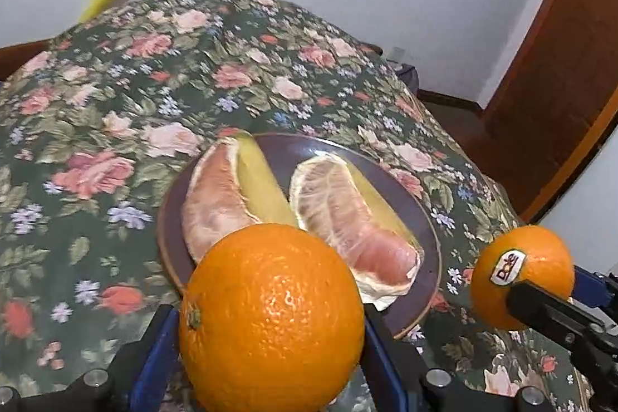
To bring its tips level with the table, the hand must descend 2 in.
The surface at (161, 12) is 1 in above the table.
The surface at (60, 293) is 0 in above the table.
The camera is 7 in above the table.
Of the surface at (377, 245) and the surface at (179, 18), the surface at (179, 18) is lower.
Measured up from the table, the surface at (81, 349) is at 0 in.
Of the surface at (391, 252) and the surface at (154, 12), the surface at (154, 12) is lower.
